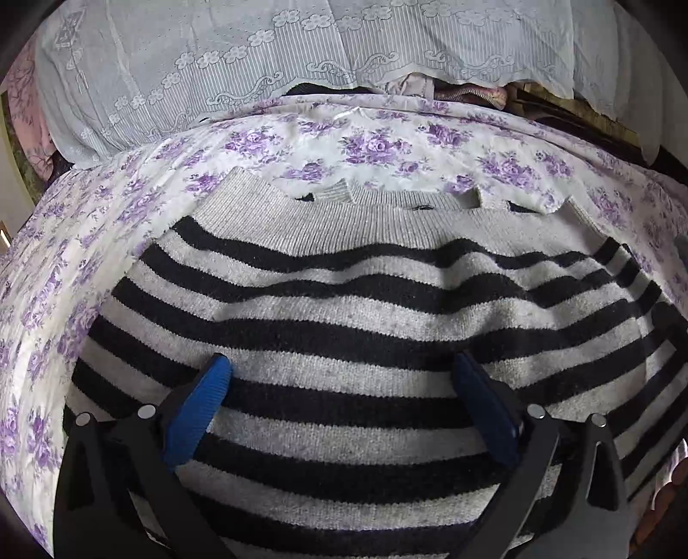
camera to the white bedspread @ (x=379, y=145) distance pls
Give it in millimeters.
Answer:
Approximately 274 millimeters
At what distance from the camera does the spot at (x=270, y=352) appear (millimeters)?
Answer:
Approximately 101 millimeters
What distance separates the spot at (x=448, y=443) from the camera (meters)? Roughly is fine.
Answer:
Approximately 0.08 meters
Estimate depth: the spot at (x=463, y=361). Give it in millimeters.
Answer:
Approximately 91 millimeters
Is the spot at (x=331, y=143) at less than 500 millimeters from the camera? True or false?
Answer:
True
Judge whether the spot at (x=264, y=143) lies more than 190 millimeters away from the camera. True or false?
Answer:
True
